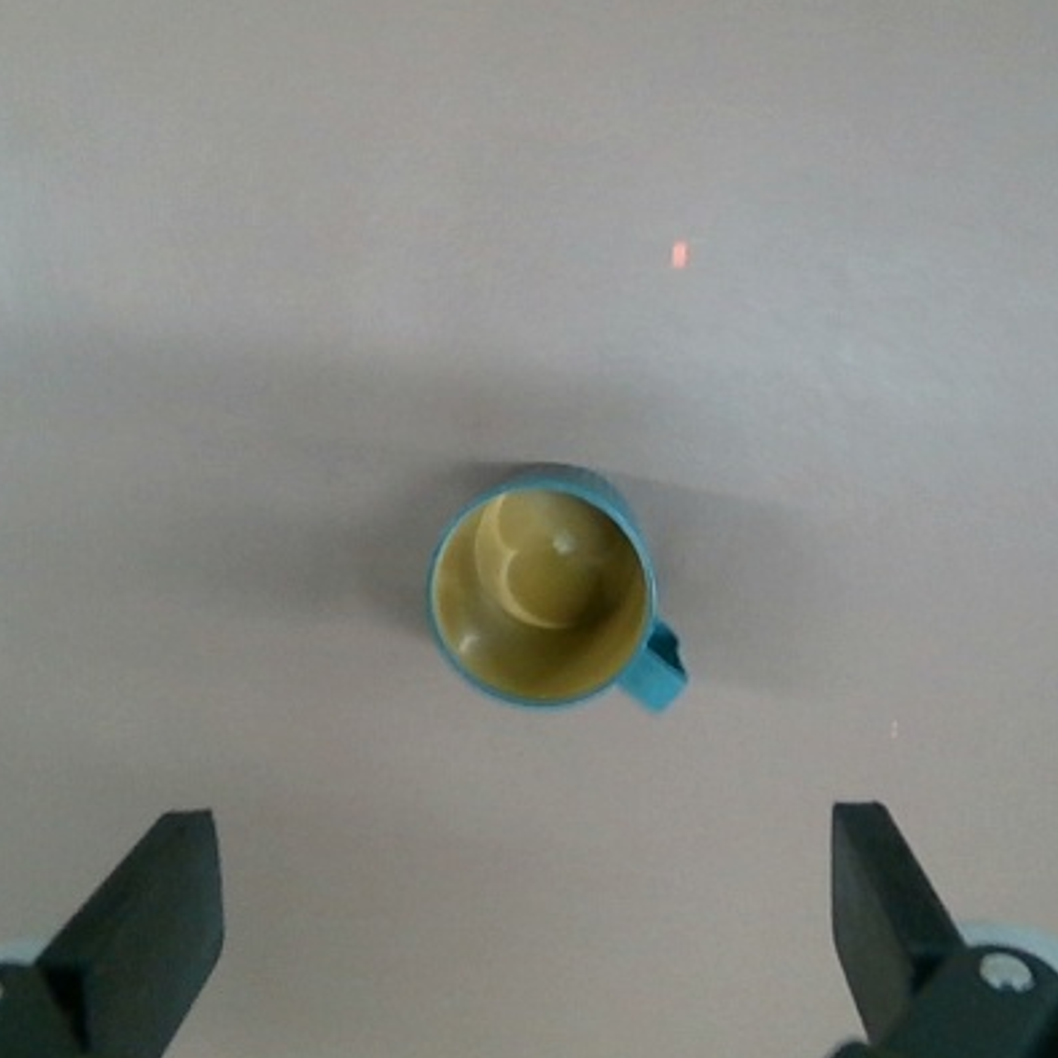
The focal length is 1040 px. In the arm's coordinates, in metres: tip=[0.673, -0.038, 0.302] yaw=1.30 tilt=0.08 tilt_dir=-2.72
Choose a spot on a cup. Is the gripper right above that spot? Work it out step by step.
Cup: pixel (543, 594)
Where the gripper would land: (599, 548)
Offset right in the picture ~ -0.024 m
Offset up in the picture ~ -0.020 m
Picture right, in the arm's axes = (cos(yaw), sin(yaw)) = (cos(1.30), sin(1.30)) = (0.267, 0.964)
Picture up, in the arm's axes = (-sin(yaw), cos(yaw)) = (-0.964, 0.267)
Move = offset right * picture right + offset up * picture up = -0.024 * (0.267, 0.964) + (-0.020) * (-0.964, 0.267) = (0.013, -0.028) m
Target = tip + move = (0.673, -0.038) + (0.013, -0.028) = (0.686, -0.066) m
Length of the move = sqrt(0.013**2 + (-0.028)**2) = 0.031 m
Lined up (within 0.02 m)? 0.031 >= 0.02, so no
